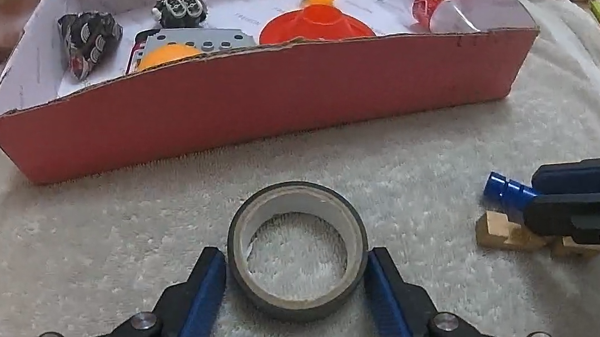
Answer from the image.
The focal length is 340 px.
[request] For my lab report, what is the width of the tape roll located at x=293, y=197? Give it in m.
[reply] 0.049 metres
